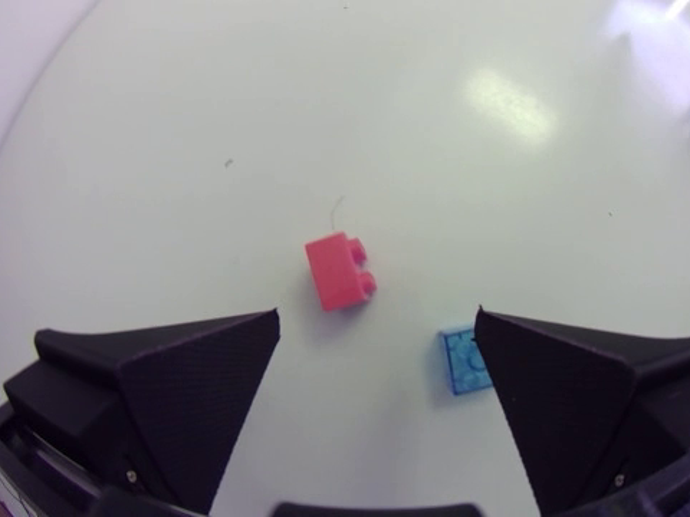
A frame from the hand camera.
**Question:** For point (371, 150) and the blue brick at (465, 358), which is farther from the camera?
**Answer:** point (371, 150)

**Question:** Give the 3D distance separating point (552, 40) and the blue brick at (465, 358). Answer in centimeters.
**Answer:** 23.0 cm

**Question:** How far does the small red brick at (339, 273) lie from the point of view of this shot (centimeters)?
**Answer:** 14.1 cm

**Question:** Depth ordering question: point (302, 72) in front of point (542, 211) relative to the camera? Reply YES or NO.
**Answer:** NO

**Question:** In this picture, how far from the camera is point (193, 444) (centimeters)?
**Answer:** 6.3 cm

